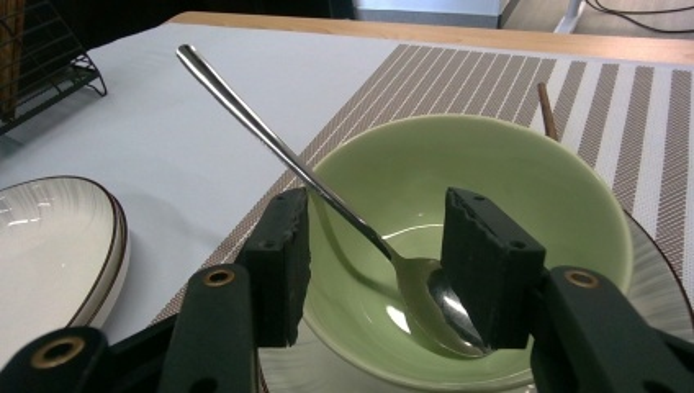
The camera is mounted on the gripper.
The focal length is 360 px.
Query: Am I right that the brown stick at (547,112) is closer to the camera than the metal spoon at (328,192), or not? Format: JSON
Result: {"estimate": false}
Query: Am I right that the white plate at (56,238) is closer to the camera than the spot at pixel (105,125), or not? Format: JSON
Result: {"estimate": true}
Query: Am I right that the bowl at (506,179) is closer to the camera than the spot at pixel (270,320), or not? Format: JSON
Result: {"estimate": false}
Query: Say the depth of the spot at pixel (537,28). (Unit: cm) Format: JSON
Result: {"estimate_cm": 155.5}
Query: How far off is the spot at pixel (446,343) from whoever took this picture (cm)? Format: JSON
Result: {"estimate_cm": 13.7}
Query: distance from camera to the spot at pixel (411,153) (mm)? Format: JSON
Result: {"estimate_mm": 179}
